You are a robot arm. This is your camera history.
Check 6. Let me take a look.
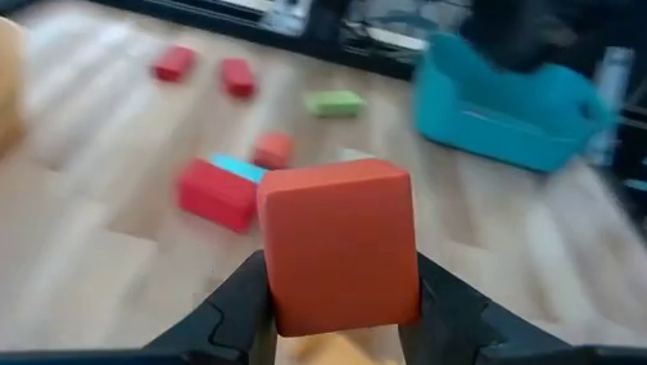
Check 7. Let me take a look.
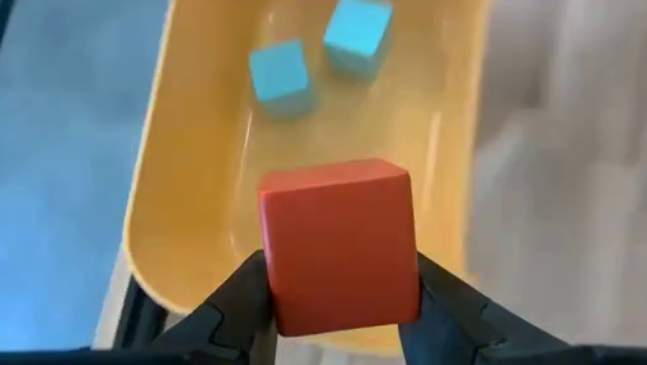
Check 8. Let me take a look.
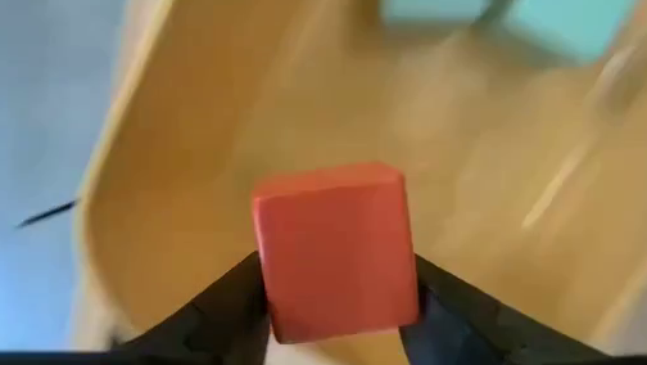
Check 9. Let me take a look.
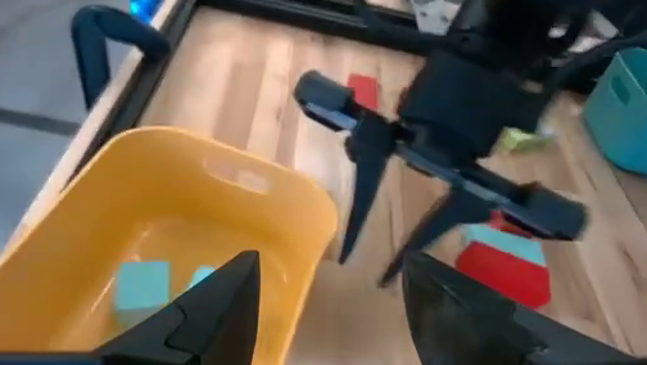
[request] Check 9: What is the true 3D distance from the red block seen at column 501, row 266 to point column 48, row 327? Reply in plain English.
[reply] Roughly 30.2 cm in a straight line.
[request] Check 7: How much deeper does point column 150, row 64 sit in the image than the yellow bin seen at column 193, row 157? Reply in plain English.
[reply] Point column 150, row 64 is farther by 101.4 cm.
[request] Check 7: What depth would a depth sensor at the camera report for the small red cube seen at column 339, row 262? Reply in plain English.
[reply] It's roughly 8.1 cm from the lens.
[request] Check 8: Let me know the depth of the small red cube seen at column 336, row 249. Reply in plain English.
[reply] Approximately 7.9 cm.
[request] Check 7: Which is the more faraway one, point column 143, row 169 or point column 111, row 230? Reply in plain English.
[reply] Point column 111, row 230 is more distant.
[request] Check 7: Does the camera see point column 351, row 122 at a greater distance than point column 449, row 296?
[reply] Yes.
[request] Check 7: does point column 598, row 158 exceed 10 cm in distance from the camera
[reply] Yes.
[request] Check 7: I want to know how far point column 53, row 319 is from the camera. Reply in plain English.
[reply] 114.1 cm, roughly.
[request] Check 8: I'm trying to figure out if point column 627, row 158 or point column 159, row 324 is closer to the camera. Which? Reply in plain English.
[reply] The nearer one is point column 159, row 324.
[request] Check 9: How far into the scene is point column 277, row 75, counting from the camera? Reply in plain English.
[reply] Estimated at 45.9 cm.
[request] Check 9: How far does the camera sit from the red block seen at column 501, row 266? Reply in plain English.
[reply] Approximately 31.4 cm.
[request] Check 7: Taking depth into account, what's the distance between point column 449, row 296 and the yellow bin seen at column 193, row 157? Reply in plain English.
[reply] ~16.8 cm
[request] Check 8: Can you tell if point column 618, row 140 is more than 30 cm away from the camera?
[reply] No.
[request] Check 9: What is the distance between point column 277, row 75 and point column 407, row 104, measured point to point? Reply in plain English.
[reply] That's roughly 24.7 cm.
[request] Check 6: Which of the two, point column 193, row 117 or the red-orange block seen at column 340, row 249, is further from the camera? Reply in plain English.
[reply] Point column 193, row 117 is the more distant one.
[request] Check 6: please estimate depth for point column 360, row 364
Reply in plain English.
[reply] 22.4 cm from the camera.
